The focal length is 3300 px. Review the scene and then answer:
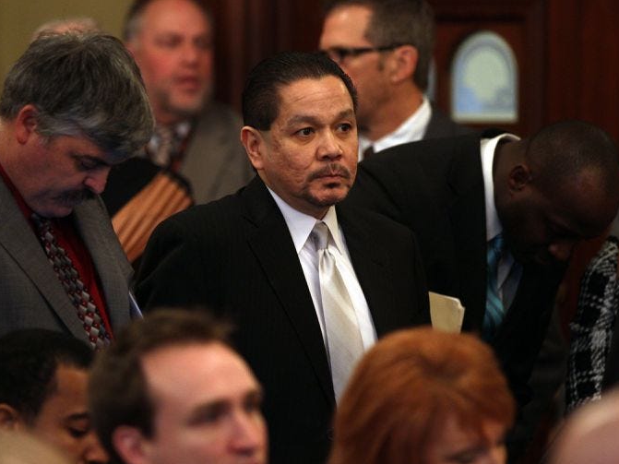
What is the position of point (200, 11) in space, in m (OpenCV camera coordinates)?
(-0.44, -0.89, 13.30)

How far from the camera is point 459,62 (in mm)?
13712

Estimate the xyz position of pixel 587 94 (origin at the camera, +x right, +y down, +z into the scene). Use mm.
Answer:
(1115, -552, 13259)

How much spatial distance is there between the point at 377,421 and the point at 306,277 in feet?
8.27

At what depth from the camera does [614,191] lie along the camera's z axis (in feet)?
31.6

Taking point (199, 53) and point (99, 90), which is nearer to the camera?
point (99, 90)

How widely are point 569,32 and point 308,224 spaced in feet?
16.7

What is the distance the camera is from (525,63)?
13.4m

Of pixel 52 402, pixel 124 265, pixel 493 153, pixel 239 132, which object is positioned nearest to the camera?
pixel 52 402

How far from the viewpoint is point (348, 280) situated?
27.7ft

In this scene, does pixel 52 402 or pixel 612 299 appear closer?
pixel 52 402

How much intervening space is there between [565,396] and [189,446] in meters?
3.97

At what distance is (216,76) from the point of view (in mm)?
13624

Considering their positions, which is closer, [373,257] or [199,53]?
[373,257]

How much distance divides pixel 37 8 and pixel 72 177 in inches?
235

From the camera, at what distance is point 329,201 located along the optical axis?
836 cm

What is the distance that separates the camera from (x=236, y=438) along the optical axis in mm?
5664

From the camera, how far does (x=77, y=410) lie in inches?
281

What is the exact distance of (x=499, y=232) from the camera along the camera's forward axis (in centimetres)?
1001

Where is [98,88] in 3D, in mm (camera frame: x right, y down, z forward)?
(-500, -341, 7808)

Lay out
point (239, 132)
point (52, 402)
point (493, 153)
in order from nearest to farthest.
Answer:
point (52, 402), point (493, 153), point (239, 132)

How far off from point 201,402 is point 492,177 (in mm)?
4343

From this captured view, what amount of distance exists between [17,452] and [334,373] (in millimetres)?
3886
